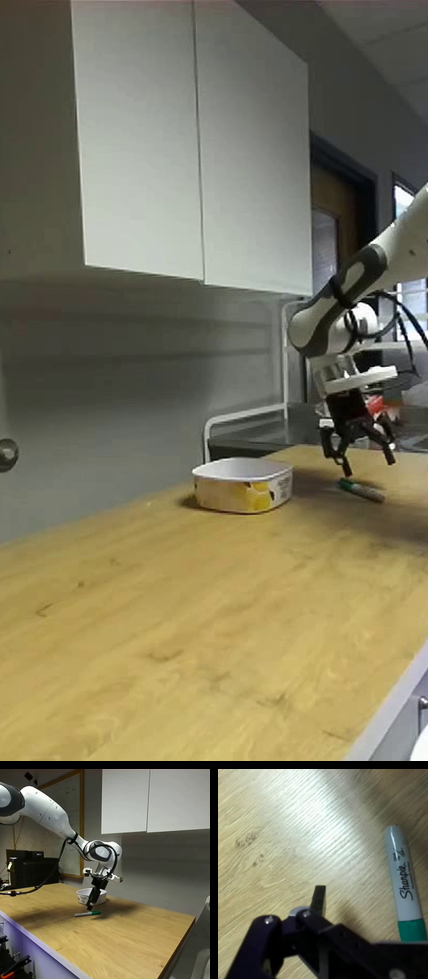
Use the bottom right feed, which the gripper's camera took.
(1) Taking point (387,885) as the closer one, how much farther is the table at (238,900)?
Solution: Approximately 0.036 m
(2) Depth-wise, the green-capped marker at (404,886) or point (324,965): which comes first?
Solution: Point (324,965)
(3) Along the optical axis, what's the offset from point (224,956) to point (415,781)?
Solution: Approximately -0.035 m
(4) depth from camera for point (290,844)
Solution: Approximately 0.231 m
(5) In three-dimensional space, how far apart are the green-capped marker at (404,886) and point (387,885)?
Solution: Approximately 0.017 m
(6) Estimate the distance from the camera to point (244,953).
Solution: Approximately 0.088 m
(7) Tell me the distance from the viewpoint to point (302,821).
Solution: Approximately 0.230 m
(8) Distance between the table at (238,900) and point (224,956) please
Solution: Approximately 0.062 m
